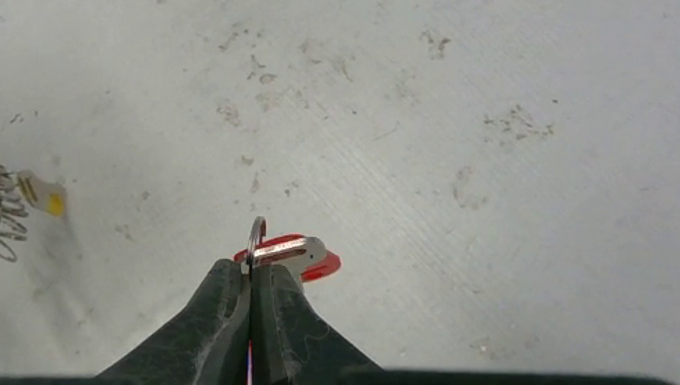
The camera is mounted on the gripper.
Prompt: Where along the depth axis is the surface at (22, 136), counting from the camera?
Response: around 38.6cm

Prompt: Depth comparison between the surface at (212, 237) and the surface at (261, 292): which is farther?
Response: the surface at (212, 237)

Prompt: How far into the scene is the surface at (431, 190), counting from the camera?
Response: around 35.4cm

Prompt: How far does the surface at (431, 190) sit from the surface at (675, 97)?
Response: around 14.2cm

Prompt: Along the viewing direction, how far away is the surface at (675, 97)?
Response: around 35.6cm

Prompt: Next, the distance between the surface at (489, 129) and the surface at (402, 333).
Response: around 12.7cm

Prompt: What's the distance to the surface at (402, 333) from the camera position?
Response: around 33.5cm

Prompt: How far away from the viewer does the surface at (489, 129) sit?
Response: around 36.0cm

